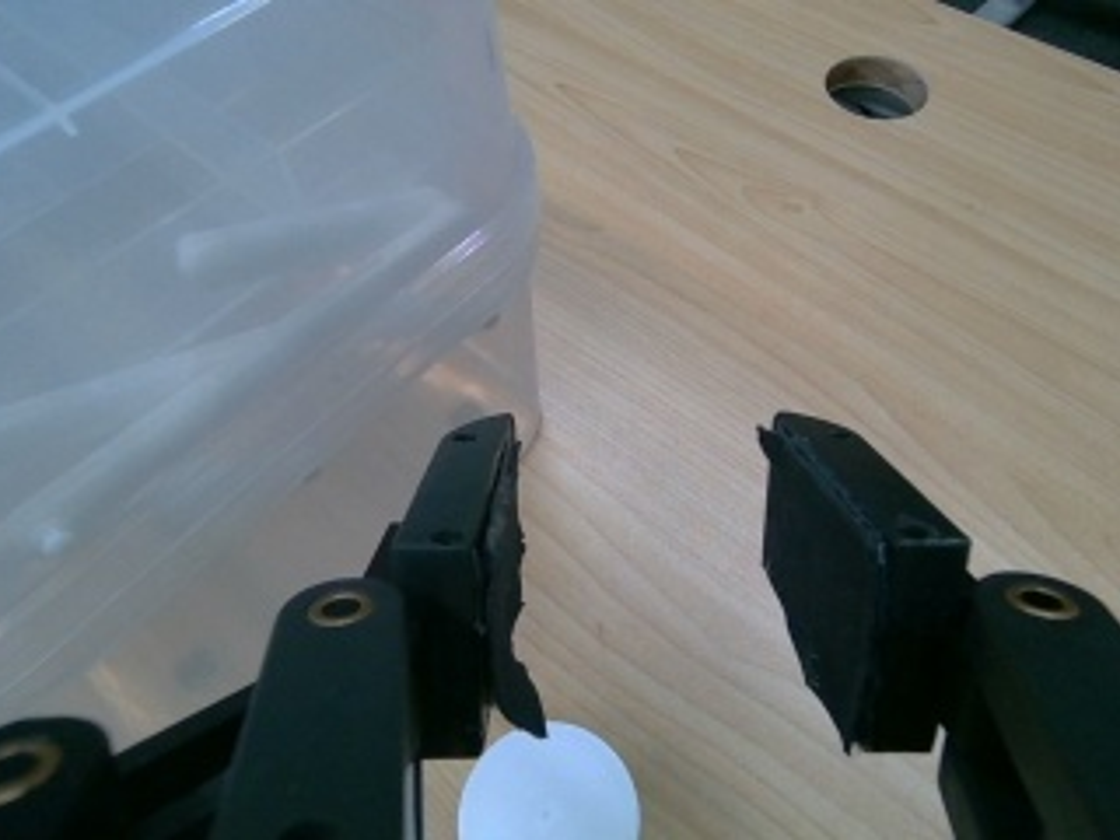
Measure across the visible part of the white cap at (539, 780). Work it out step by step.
Real span ≈ 3.5 cm
Endpoints: (470, 780), (628, 780)
Apparent span = 628 - 470 = 158 px
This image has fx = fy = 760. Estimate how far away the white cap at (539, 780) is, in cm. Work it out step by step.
Distance from the camera = focal length * real span / apparent span = 760 * 3.5 / 158 = 16.8 cm
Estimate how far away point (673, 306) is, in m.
0.306
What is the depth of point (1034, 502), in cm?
25.7
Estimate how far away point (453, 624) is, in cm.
7.5
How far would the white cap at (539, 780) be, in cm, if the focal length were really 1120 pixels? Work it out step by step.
Distance from the camera = focal length * real span / apparent span = 1120 * 3.5 / 158 = 24.8 cm
